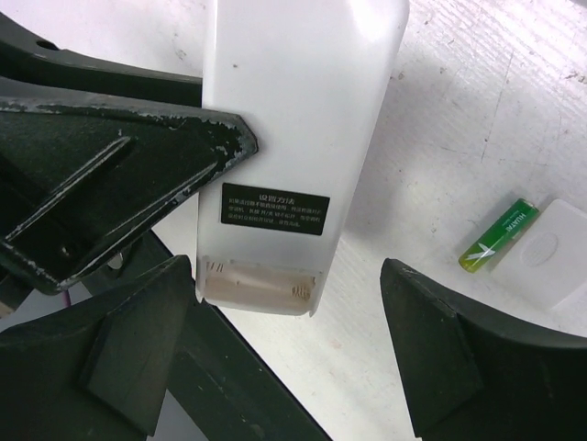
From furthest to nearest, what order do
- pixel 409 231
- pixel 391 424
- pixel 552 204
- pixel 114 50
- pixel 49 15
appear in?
pixel 49 15 → pixel 114 50 → pixel 391 424 → pixel 409 231 → pixel 552 204

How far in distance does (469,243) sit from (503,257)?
0.017 m

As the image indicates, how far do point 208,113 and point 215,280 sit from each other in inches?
2.73

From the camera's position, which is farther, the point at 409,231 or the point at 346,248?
the point at 346,248

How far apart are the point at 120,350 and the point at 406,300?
3.30 inches

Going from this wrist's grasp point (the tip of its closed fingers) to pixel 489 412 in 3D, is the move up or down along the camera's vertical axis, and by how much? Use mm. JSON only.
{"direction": "down", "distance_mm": 19}

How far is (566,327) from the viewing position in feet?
0.574

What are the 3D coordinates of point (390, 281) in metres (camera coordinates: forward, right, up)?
(0.135, 0.037, -0.023)

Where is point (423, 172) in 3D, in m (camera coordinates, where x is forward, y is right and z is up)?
(0.188, 0.069, 0.024)

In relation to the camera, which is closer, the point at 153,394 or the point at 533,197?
the point at 153,394

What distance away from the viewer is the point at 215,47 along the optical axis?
0.324ft

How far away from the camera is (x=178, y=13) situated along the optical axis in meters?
0.234

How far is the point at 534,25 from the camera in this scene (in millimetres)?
149

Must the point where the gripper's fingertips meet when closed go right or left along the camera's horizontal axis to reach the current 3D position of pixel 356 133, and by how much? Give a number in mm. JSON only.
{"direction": "right", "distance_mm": 23}

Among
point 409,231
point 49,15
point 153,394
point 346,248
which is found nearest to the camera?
point 153,394

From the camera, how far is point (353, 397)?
253mm

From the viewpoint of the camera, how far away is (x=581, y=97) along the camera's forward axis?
0.149m

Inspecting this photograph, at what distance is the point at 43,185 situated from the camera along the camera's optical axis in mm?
114

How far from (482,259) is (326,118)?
0.393 feet

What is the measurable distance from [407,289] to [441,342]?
0.085 ft

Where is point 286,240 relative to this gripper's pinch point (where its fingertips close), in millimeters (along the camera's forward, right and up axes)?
(-15, 1, 11)

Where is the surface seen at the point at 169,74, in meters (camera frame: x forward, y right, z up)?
(0.127, -0.043, 0.051)

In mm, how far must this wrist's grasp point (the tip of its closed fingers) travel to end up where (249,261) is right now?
16

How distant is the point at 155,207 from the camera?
0.390 feet

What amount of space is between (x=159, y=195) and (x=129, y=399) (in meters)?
0.060

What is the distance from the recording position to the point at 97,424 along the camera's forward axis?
3.08 inches

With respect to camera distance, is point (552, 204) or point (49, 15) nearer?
point (552, 204)
